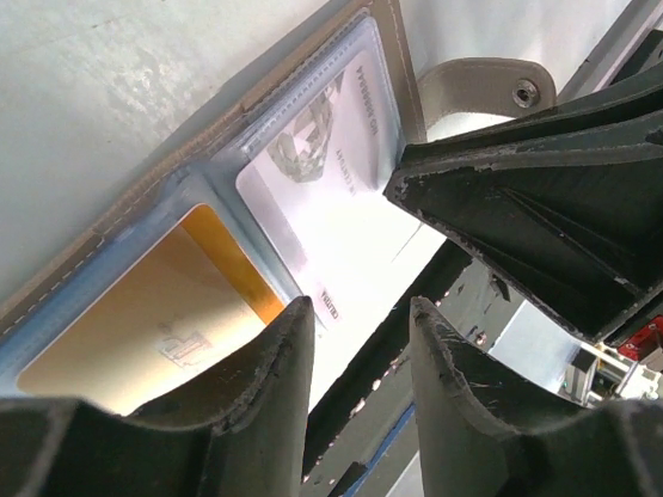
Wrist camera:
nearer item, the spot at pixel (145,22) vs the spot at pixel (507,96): The spot at pixel (145,22)
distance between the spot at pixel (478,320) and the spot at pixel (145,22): 0.265m
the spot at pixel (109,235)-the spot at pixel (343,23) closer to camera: The spot at pixel (109,235)
